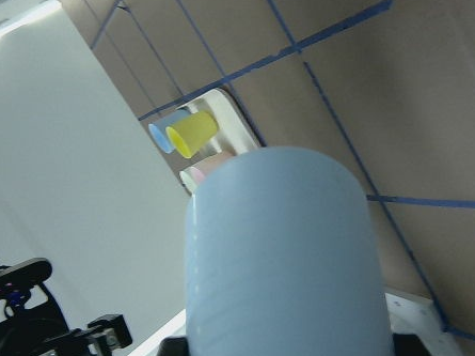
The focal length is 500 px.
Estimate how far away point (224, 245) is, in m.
0.15
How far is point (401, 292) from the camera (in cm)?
81.5
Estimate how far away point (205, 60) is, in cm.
88.0
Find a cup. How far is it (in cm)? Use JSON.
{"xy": [190, 133], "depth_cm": 98.3}
